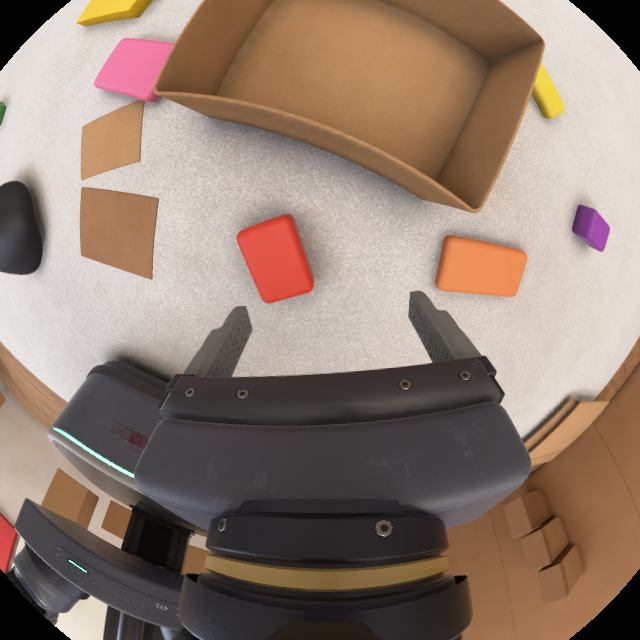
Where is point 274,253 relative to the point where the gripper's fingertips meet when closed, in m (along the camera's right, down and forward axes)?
(-0.057, -0.069, 0.102)

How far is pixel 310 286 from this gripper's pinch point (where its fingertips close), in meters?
0.13

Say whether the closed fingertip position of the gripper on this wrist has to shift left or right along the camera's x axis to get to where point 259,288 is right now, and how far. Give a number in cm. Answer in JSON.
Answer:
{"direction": "left", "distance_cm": 7.9}

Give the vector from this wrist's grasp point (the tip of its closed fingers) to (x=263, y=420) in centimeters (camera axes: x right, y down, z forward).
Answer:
(-2.1, 3.4, -10.1)

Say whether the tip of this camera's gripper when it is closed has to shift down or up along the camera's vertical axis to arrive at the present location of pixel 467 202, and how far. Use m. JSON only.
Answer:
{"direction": "up", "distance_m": 0.100}

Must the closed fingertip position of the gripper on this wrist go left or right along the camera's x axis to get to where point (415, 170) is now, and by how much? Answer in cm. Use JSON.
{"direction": "right", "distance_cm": 6.6}

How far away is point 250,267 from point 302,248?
65 mm

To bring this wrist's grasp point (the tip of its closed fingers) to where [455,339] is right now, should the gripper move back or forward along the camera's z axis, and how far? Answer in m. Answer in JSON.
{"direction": "back", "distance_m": 0.061}

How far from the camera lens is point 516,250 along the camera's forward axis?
0.27 meters

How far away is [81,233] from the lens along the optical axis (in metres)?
0.26

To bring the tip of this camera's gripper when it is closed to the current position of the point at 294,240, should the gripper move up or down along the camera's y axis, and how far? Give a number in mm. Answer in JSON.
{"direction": "up", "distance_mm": 82}

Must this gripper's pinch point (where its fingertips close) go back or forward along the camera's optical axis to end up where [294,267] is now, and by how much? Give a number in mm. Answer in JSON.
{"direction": "forward", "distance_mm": 111}

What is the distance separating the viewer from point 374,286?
325mm

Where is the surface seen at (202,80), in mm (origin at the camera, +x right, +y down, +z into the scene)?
(-124, -252, 146)

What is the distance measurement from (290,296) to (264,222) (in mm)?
95

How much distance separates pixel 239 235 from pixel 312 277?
0.10 metres

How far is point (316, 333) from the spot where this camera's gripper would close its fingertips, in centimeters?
20.5

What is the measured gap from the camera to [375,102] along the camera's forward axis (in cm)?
19.8

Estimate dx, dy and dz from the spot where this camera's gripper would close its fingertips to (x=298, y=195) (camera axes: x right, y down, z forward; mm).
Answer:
(-31, -141, 100)

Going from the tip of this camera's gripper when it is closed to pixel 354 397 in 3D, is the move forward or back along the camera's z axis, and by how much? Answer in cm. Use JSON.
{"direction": "back", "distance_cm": 9.6}
